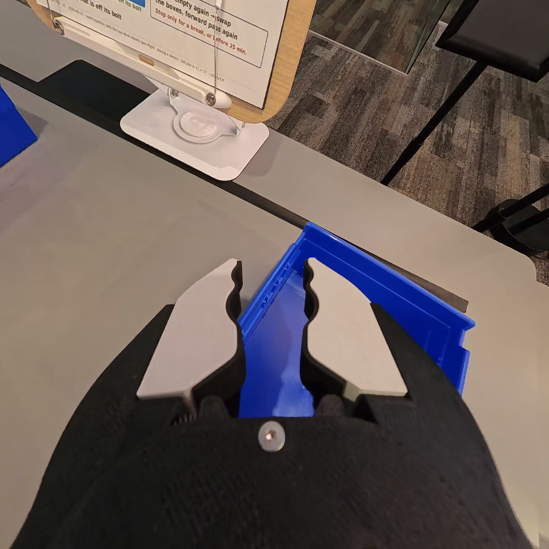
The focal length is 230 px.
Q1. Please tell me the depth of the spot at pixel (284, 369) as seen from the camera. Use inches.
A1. In camera coordinates, the spot at pixel (284, 369) has a depth of 11.7 in.

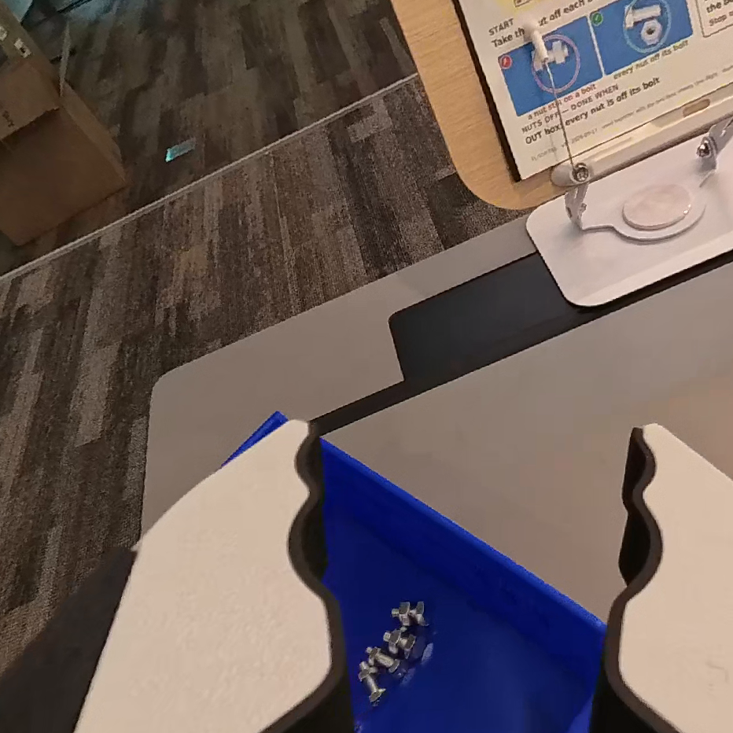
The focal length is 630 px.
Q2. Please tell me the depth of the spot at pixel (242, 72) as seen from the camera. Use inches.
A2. In camera coordinates, the spot at pixel (242, 72) has a depth of 145.5 in.

